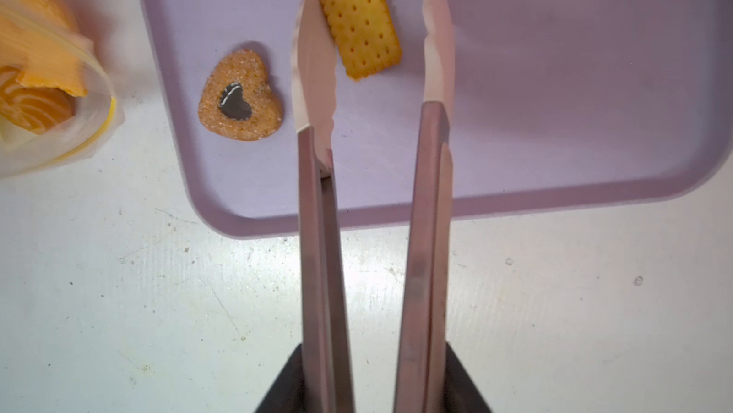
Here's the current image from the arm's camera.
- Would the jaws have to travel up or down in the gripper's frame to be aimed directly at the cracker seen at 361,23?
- up
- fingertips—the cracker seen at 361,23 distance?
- 15.5 cm
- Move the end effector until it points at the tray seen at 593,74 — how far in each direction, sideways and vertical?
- right: 11.9 cm / up: 6.2 cm
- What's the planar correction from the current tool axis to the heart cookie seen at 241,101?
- left: 8.5 cm / up: 4.5 cm
